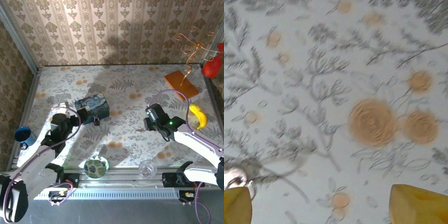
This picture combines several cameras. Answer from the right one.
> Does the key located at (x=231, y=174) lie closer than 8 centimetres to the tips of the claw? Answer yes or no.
No.
